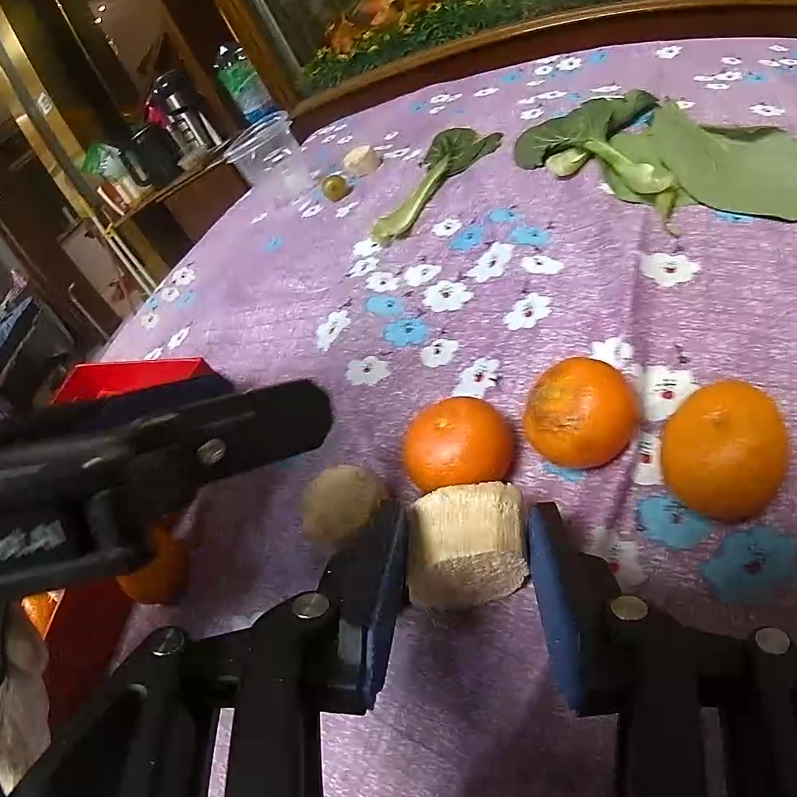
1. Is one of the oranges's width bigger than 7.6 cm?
no
